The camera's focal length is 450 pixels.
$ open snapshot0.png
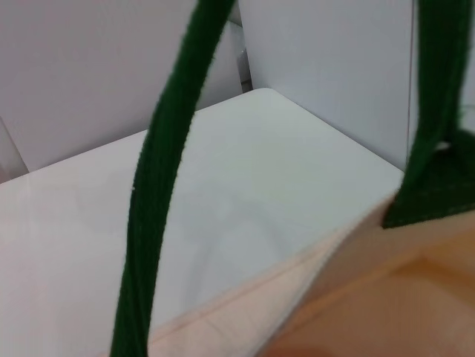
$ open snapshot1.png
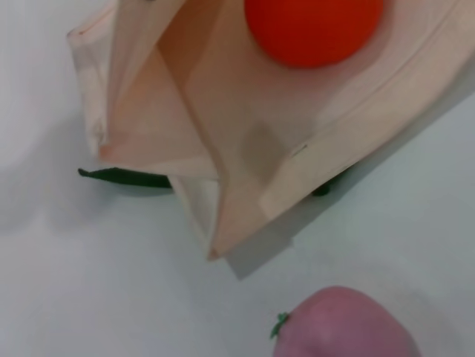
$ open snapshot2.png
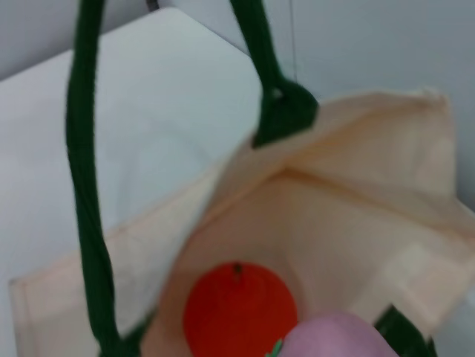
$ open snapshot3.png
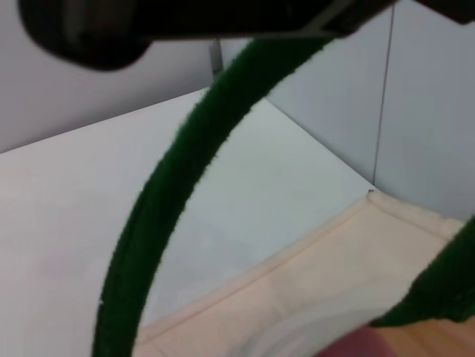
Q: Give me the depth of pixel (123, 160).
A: roughly 57.9 cm
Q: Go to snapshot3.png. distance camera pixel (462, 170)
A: roughly 39.6 cm
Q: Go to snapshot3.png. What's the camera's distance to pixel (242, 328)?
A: roughly 36.5 cm
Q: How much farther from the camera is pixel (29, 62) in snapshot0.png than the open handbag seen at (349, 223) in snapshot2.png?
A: 18.6 cm
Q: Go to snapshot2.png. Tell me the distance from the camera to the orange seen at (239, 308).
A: roughly 36.0 cm
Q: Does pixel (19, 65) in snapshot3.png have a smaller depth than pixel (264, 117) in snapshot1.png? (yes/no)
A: no
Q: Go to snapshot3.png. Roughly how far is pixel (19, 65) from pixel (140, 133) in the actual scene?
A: roughly 17.3 cm
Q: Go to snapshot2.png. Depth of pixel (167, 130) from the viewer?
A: roughly 54.4 cm
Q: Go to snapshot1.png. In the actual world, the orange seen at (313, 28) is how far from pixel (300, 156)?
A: roughly 7.5 cm
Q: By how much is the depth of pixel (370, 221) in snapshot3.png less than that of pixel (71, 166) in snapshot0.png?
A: 21.1 cm
